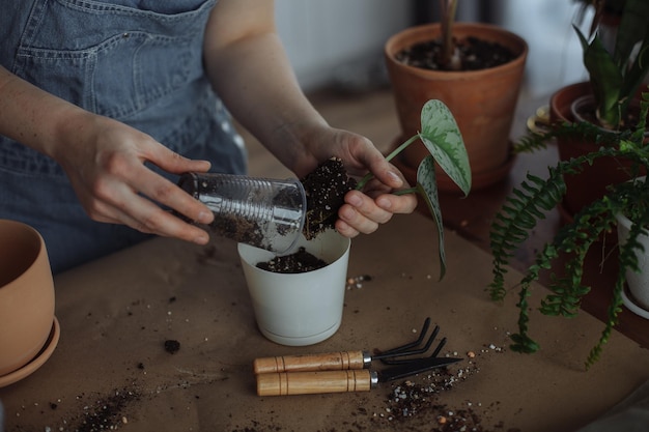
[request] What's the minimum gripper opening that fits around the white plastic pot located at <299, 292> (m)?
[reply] Approximately 0.130 metres.
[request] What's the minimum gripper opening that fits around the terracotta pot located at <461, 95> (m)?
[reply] Approximately 0.210 metres.
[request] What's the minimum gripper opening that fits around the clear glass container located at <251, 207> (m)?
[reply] Approximately 0.067 metres.
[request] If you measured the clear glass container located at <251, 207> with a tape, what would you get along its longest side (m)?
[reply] Approximately 0.131 metres.
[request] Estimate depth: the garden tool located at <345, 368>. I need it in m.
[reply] Approximately 1.131 metres.
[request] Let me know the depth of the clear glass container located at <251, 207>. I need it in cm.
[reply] Approximately 109.2 centimetres.
